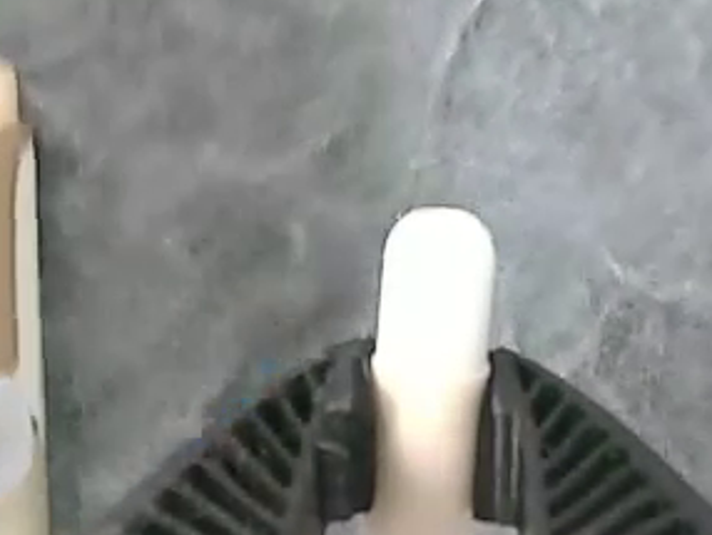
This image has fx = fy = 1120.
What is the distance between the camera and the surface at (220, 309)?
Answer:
23.0 cm
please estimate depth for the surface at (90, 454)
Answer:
22.4 cm
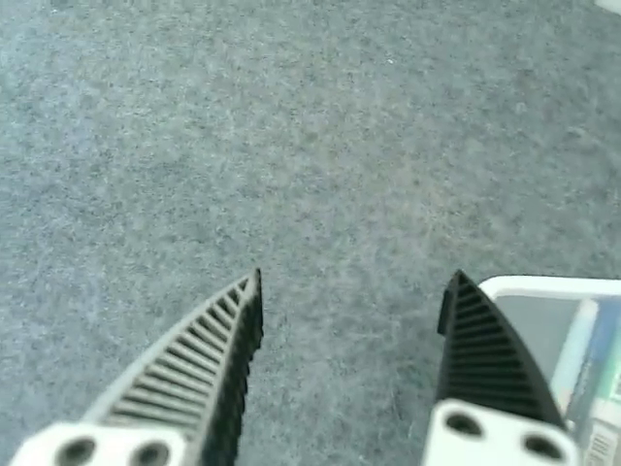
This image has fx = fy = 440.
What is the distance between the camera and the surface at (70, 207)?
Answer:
27.5 cm
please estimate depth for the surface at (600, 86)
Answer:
31.0 cm
